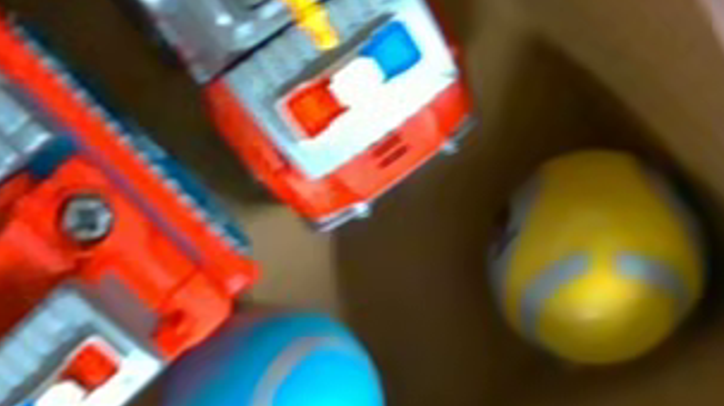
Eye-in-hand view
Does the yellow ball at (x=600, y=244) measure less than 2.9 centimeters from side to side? No
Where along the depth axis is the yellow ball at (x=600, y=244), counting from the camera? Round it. It's roughly 19 centimeters from the lens.
